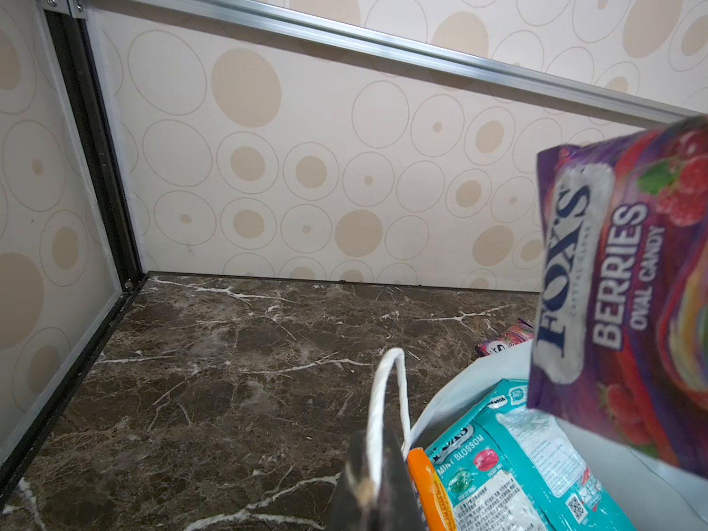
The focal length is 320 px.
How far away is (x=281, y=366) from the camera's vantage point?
0.49m

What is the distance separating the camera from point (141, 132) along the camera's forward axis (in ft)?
1.74

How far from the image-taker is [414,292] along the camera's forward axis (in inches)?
27.60

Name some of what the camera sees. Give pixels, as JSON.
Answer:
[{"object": "orange snack packet", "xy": [428, 498]}]

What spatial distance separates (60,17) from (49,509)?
0.53 m

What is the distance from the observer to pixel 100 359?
0.46 metres

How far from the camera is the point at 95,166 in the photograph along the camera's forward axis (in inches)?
20.30

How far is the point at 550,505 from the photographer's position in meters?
0.19

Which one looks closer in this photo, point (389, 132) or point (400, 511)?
point (400, 511)

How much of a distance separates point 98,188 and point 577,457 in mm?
697

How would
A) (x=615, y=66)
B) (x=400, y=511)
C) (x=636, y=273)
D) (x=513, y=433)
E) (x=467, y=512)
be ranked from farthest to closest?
(x=615, y=66) > (x=513, y=433) > (x=467, y=512) > (x=636, y=273) > (x=400, y=511)

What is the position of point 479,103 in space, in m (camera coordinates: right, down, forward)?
(0.234, -0.280, 0.569)

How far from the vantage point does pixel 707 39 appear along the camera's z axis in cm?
54.6

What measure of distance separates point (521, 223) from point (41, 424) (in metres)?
0.90

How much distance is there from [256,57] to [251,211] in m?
0.24

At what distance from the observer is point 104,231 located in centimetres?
56.8

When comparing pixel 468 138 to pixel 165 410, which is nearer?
pixel 165 410

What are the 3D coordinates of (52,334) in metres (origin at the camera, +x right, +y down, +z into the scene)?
(-0.420, 0.091, 0.465)
